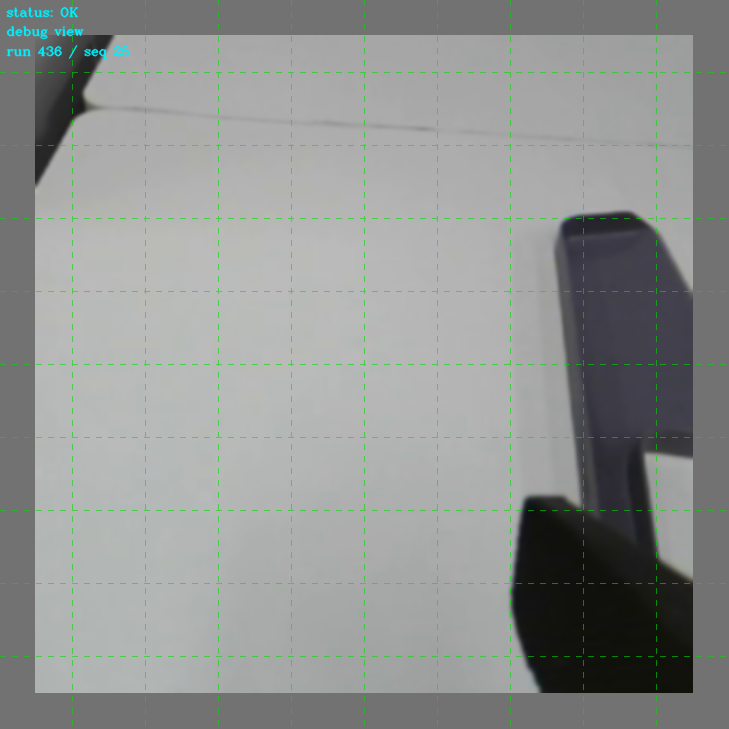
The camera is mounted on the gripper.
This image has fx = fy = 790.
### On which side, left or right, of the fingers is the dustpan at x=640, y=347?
right

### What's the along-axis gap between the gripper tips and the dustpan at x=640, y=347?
0.347 m

